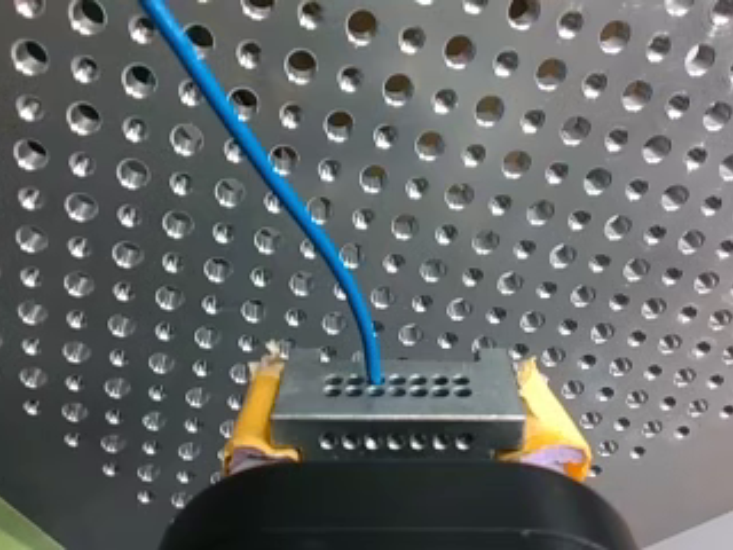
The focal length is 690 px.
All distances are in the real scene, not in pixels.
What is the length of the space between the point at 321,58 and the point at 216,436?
0.151 metres

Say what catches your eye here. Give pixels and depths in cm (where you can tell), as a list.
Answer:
- connector [399,397]: 11.4 cm
- perforated table [640,230]: 23.4 cm
- blue cable [273,182]

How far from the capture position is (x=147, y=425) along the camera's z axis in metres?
0.264

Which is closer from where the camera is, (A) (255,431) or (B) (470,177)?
(A) (255,431)

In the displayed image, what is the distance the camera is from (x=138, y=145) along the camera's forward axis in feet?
0.672

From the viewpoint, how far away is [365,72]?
19.8 centimetres

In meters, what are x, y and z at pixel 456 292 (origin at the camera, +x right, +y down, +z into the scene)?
(0.032, 0.006, 0.241)

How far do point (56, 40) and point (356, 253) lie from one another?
10.6cm

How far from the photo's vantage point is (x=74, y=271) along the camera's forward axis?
225mm

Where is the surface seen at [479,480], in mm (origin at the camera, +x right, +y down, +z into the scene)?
(14, 24, 81)

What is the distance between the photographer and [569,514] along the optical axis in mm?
78

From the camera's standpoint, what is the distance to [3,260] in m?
0.221

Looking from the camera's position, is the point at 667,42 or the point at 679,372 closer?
the point at 667,42

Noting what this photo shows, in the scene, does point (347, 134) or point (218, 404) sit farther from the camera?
point (218, 404)

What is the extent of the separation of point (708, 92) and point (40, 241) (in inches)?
8.35

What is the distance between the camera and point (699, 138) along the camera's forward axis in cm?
21.7

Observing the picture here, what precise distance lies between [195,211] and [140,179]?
0.018 meters

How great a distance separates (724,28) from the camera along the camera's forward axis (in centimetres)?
20.0
